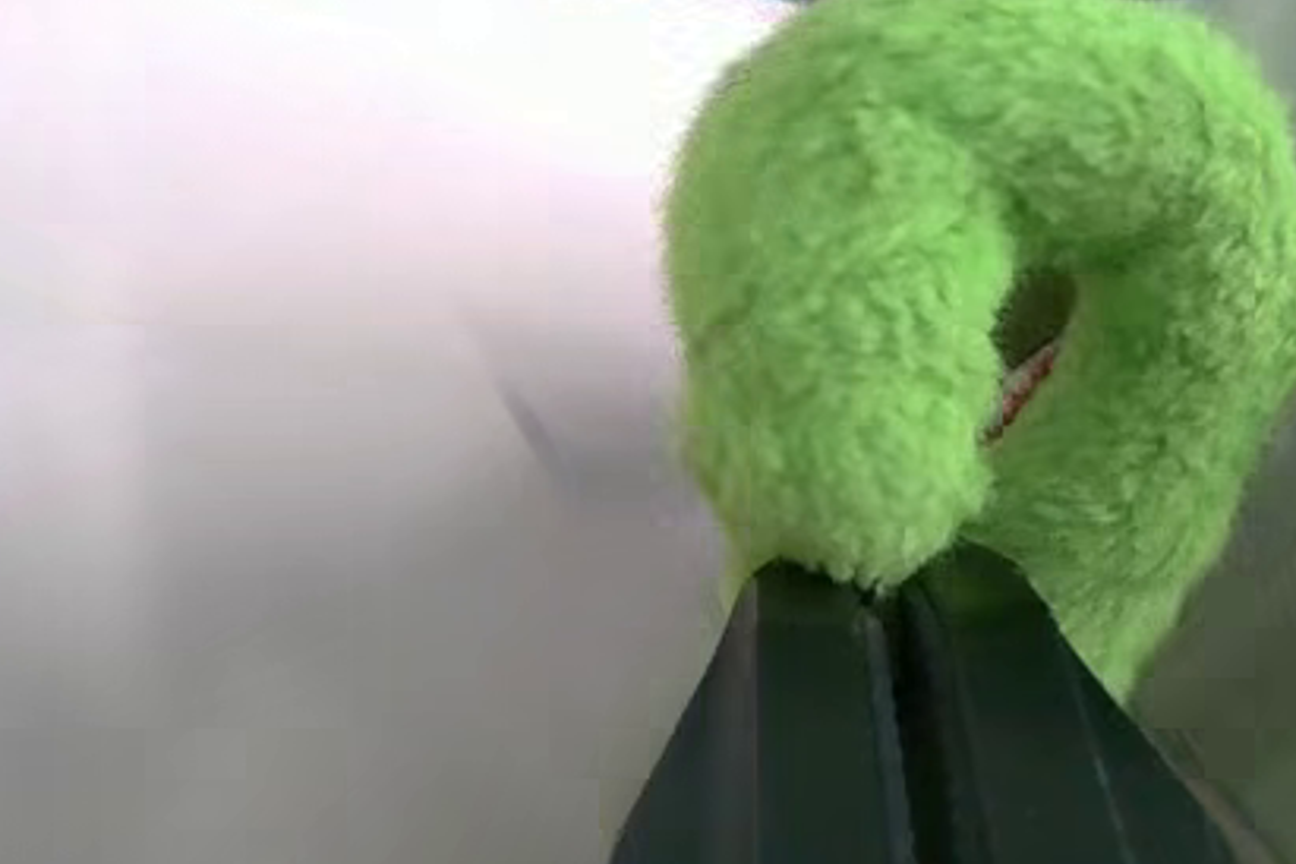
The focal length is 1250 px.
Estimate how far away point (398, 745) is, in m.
0.176
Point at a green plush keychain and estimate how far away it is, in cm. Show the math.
Pixel: (1004, 275)
Edges: (666, 211), (1293, 392)
Apparent size = √((1293 - 666)² + (392 - 211)²) = 653 px
True size ≈ 4.8 cm
Depth = focal length × true size / apparent size = 1250 × 4.8 / 653 = 9.2 cm
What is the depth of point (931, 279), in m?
0.079
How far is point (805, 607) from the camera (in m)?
0.079
